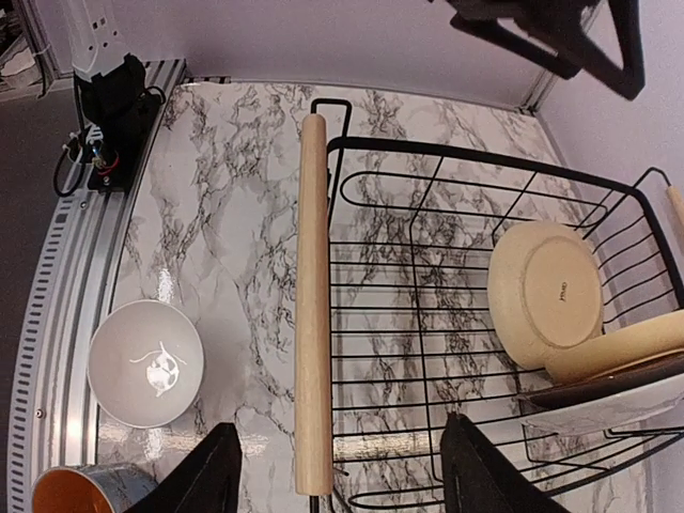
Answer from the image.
Would the centre of the photo get closer to the white bowl @ (145, 360) if the white bowl @ (145, 360) were nudged slightly leftward? Format: JSON
=> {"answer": "no"}
Which half of the frame is the better place to drop a tool that must not touch the part of the white bowl @ (145, 360), right or left? Format: JSON
=> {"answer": "right"}
